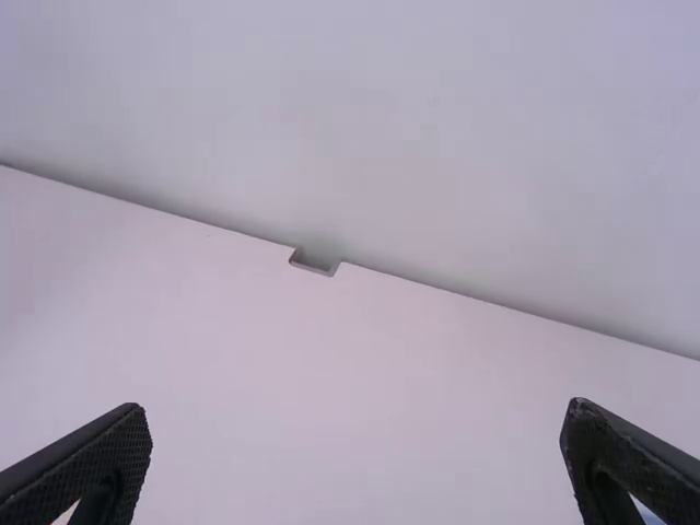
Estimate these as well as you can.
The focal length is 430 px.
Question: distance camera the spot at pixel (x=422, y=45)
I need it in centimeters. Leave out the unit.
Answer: 39.2

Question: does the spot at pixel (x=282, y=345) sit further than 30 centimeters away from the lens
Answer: yes

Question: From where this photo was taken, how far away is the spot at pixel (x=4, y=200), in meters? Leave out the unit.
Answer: 0.626

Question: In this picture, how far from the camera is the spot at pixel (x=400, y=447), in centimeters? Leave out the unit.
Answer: 40.7

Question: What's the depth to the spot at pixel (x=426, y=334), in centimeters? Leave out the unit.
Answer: 50.1

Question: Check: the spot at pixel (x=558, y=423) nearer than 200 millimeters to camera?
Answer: no

